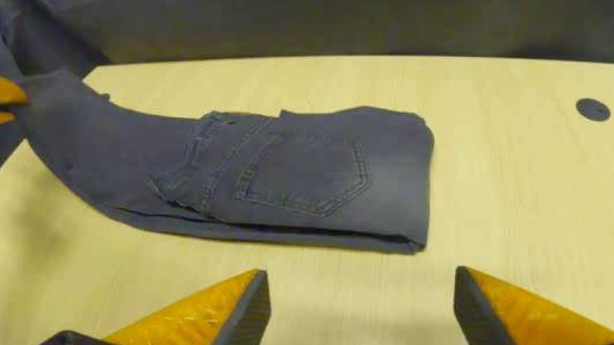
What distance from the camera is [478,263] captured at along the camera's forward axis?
1.043 feet

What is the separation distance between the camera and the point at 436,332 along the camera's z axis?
28.0 centimetres

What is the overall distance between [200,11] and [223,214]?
1.526 feet

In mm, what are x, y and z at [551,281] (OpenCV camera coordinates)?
(220, 125, 281)

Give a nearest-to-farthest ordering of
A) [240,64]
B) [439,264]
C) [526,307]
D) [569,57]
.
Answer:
1. [526,307]
2. [439,264]
3. [569,57]
4. [240,64]

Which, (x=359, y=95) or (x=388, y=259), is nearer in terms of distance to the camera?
(x=388, y=259)

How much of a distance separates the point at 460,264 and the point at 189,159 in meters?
0.317

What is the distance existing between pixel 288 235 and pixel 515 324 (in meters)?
0.289

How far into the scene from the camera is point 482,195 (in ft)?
1.213

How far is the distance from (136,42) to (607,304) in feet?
3.059

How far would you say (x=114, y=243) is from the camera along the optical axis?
1.341ft

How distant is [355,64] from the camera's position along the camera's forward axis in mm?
599

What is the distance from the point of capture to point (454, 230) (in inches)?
13.76

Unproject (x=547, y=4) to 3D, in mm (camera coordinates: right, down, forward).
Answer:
(368, -289, 434)

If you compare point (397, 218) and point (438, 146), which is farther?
point (438, 146)

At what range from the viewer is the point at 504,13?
473 millimetres

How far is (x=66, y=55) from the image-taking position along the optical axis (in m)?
0.766

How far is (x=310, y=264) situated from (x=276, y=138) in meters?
0.158

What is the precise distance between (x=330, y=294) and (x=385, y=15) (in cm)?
47.3

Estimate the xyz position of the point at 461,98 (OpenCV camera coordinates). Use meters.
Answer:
(0.219, -0.117, 0.489)

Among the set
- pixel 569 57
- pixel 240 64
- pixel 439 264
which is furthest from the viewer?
pixel 240 64

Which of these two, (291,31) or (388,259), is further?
(291,31)

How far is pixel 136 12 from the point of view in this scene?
0.653 metres
